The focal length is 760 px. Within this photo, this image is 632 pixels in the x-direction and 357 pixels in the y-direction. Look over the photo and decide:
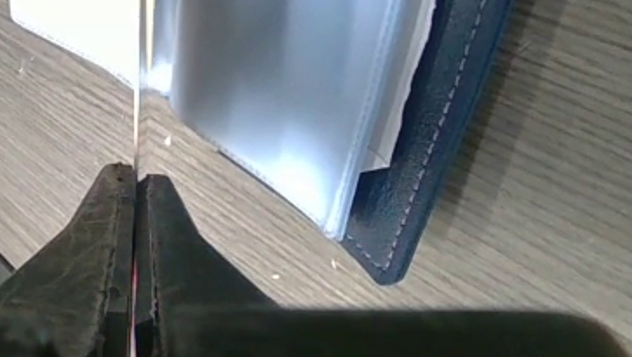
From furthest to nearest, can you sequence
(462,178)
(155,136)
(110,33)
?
(155,136) > (110,33) > (462,178)

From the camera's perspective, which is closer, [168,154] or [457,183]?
[457,183]

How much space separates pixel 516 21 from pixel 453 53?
14mm

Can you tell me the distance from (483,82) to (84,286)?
8.4 centimetres

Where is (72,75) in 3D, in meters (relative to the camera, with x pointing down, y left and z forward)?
(-0.034, 0.080, 0.238)

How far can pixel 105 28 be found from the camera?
193 mm

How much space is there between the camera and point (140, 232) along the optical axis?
0.346 ft

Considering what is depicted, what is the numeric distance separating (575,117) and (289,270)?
93mm

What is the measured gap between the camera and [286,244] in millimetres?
207

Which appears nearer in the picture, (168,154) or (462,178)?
(462,178)

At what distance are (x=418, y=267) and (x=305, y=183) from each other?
0.115ft

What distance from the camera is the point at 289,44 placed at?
15.4cm

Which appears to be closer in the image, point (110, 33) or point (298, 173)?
point (298, 173)

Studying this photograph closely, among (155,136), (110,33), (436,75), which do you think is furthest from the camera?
(155,136)

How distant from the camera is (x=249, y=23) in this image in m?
0.160

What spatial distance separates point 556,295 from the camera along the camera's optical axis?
0.532 ft

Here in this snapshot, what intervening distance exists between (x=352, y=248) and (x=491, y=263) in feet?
0.092

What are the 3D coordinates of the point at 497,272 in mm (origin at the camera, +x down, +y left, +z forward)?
(19, -36, 168)

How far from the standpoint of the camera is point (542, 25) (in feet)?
0.455

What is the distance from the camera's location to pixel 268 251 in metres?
0.213

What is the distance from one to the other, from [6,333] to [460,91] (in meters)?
0.115

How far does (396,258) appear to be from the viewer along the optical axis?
16.1 centimetres

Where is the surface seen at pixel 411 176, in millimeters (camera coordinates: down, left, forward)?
(-1, -17, 152)
